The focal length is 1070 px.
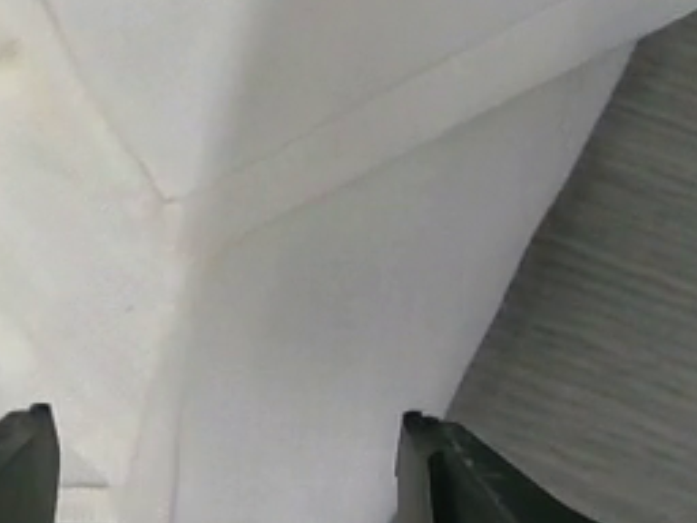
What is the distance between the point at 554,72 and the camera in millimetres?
163

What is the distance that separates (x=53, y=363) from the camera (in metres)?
0.21

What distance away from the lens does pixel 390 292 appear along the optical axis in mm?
181

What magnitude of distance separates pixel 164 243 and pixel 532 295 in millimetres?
68

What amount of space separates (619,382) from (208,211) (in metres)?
0.08

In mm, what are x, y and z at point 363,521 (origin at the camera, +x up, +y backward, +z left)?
(-48, -198, -3)

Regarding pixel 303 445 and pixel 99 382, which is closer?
pixel 303 445

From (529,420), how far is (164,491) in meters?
0.07

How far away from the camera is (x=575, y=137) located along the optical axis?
0.18 metres

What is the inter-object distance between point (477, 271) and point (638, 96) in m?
0.04

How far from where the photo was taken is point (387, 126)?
6.69 inches

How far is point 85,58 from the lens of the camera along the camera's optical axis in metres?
0.18

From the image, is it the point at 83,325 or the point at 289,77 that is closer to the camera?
the point at 289,77

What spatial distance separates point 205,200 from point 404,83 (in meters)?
0.04

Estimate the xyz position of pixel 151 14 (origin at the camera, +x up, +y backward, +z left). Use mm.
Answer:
(41, -176, 33)

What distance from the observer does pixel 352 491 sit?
19.4 cm

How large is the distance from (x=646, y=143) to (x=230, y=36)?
0.07m

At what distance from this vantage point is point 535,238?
195mm

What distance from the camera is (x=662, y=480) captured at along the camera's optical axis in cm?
20.3

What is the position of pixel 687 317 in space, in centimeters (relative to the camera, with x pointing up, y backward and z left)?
(-1.0, -19.3, -5.9)

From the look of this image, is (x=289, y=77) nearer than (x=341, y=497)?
Yes
